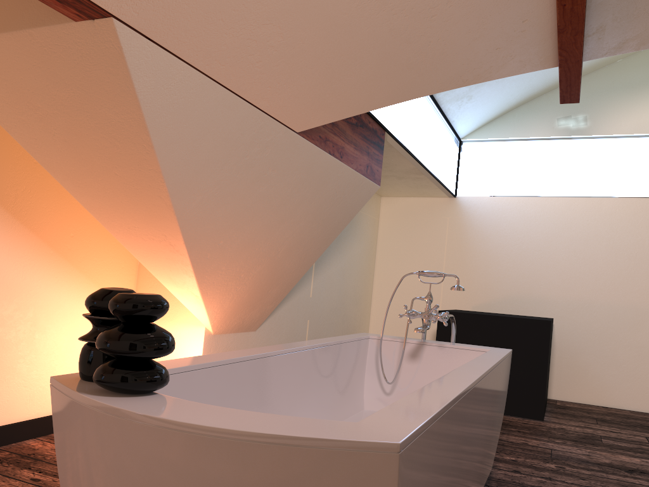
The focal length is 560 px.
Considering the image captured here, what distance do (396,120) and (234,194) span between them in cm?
186

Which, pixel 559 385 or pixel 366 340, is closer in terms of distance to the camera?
pixel 366 340

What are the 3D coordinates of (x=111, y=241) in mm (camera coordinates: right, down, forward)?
(-1249, -145, 3299)

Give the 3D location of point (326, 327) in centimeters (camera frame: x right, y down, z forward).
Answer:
(2, 54, 497)

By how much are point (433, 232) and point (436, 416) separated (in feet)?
15.7

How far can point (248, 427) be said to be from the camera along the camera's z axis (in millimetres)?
955

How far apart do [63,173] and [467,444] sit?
70.3 inches

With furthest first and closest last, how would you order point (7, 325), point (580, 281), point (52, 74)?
point (580, 281)
point (7, 325)
point (52, 74)

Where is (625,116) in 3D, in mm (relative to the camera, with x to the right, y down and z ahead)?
(2811, -1398, 5250)

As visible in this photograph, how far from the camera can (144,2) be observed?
1.47 meters

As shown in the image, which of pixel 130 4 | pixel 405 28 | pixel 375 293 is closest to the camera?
pixel 130 4

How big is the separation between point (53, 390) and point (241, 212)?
4.84ft

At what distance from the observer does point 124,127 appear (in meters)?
1.85

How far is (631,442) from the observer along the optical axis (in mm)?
3829

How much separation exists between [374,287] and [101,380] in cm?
506

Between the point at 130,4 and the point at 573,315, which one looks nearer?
the point at 130,4

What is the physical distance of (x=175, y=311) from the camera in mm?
3382

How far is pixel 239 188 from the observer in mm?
2437

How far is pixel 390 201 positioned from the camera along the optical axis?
19.9 feet

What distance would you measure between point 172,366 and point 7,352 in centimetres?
169

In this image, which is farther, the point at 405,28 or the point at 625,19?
the point at 625,19

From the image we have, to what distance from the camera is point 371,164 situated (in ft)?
11.1

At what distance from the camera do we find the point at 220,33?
1.69 m
